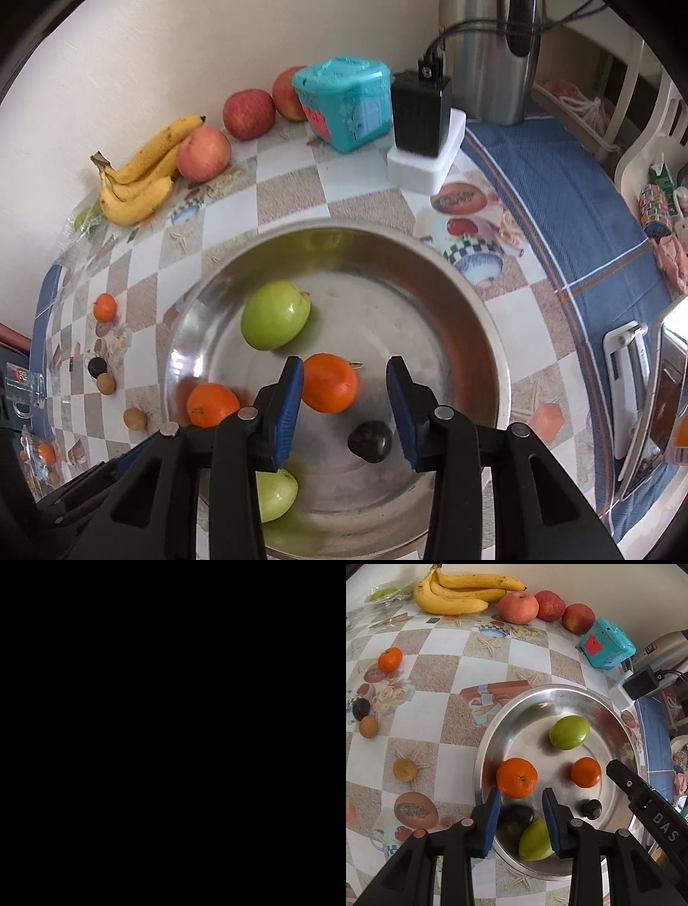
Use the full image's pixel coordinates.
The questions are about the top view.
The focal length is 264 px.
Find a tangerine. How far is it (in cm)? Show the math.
Pixel: (329, 382)
Endpoints: (330, 413), (331, 353)
Size in the image = √((331 − 330)² + (413 − 353)²) = 60 px
Physical size ≈ 3.4 cm
Depth = focal length × physical size / size in the image = 264 × 3.4 / 60 = 15.0 cm
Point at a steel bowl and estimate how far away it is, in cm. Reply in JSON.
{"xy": [481, 310], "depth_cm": 13.3}
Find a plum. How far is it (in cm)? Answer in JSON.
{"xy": [370, 436], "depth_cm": 13.5}
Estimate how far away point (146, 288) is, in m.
0.23
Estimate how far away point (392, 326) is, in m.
0.17
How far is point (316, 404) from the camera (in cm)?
14.1
